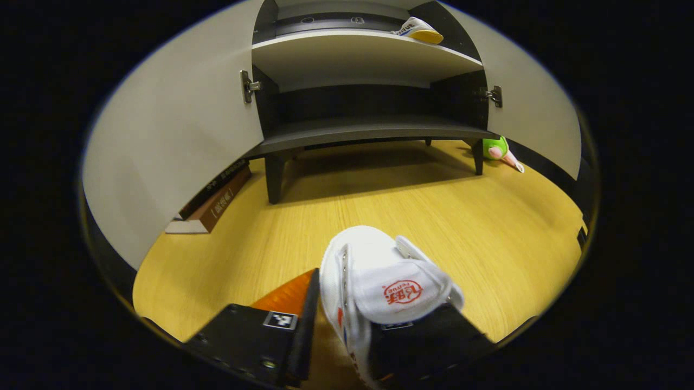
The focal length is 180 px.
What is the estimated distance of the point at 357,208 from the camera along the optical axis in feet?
0.83

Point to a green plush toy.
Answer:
(495,148)

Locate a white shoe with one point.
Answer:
(391, 287)

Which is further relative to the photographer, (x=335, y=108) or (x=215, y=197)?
(x=335, y=108)

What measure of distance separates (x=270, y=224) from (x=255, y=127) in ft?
0.53

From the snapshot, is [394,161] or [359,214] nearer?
[359,214]

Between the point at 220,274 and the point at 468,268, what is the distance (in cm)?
29.6

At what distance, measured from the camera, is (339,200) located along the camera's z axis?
27.6 cm

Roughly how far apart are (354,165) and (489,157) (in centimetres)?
39.1

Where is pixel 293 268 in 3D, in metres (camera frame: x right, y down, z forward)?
(-0.058, 0.090, 0.171)

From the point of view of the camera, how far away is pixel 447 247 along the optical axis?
0.568ft

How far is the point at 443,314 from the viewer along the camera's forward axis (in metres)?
0.06

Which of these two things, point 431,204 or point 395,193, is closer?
point 431,204

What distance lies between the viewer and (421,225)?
210mm

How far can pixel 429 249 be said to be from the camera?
17.4 centimetres

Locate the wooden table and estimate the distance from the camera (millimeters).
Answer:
(461, 227), 195 millimeters

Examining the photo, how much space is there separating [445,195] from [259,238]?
301mm

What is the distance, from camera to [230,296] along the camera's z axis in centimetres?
13.1

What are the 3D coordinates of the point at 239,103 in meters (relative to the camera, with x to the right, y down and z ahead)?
(-0.122, -0.123, 0.145)

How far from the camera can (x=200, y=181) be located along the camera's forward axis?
0.322 feet

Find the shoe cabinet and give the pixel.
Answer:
[358, 54]
